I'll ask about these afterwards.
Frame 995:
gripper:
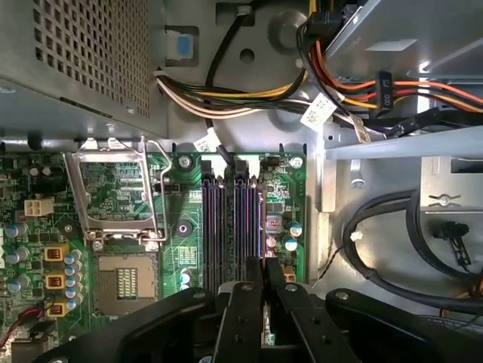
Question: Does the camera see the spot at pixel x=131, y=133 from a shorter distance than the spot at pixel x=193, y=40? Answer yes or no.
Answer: yes

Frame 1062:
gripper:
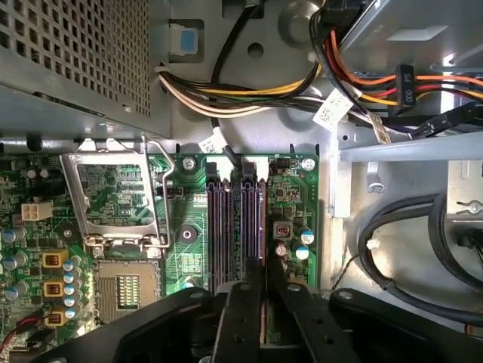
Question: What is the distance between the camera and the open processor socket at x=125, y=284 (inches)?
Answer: 7.3 inches

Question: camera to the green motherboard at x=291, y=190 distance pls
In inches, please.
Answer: 7.2 inches

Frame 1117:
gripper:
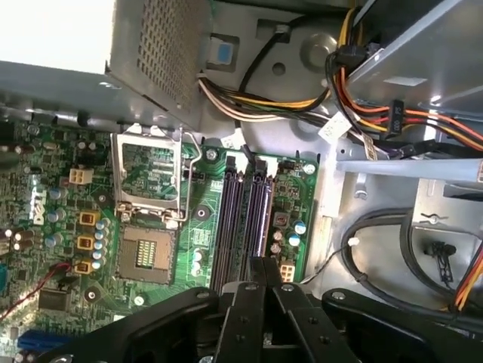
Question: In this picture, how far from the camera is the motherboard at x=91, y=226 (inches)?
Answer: 8.7 inches

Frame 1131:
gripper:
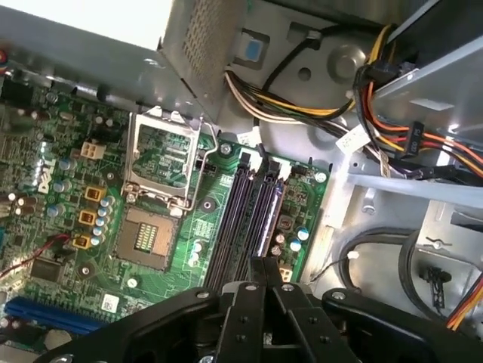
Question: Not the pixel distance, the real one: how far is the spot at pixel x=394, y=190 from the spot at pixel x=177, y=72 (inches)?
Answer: 4.6 inches

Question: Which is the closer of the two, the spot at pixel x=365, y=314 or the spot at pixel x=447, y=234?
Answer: the spot at pixel x=365, y=314

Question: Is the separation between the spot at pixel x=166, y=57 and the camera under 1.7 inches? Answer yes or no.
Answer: no

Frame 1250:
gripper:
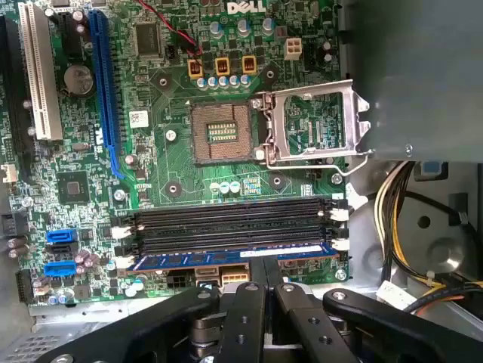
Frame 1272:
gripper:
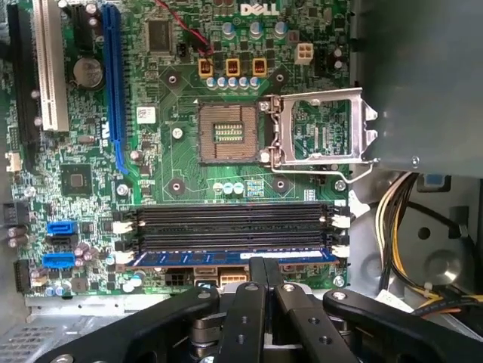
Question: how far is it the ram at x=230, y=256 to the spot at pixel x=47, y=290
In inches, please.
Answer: 5.6 inches

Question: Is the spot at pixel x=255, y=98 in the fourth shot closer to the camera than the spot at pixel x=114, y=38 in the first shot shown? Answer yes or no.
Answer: no

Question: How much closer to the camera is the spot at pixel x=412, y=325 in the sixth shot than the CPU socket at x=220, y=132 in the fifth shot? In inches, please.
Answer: 4.8 inches

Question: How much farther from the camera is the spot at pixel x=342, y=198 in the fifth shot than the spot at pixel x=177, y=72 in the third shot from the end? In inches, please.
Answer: 4.7 inches

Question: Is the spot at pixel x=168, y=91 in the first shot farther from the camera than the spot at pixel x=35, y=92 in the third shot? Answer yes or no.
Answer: yes

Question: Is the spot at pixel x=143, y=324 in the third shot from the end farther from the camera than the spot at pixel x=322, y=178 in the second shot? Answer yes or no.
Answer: no

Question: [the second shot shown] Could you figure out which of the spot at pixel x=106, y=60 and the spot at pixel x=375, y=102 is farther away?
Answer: the spot at pixel x=375, y=102

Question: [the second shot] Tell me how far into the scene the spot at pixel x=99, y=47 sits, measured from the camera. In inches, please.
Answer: 3.8 inches

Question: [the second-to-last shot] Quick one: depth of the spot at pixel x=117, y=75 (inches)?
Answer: 8.1 inches

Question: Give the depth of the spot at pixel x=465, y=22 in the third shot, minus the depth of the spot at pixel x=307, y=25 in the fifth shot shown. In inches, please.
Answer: -4.3 inches

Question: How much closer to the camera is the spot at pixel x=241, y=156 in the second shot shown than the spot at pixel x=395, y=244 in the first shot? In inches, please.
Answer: 1.6 inches

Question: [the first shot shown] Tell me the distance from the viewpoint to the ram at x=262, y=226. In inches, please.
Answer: 7.5 inches

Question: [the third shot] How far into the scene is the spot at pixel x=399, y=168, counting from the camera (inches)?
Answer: 5.0 inches

